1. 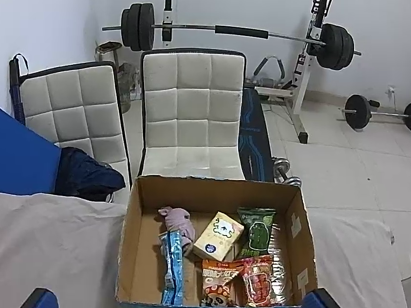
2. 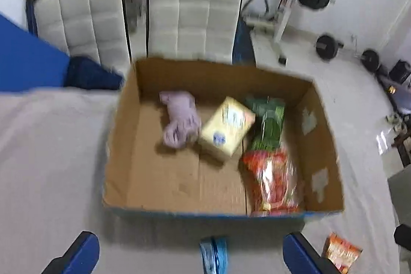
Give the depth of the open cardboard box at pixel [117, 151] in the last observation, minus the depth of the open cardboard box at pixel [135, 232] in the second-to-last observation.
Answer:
-29.0 centimeters.
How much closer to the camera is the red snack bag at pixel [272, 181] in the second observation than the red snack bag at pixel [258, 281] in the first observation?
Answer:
16.6 centimeters.
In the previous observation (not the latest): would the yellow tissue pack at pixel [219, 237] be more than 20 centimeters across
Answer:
Nope.
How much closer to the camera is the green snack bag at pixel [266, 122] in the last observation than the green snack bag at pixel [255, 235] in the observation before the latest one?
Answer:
18.8 centimeters.
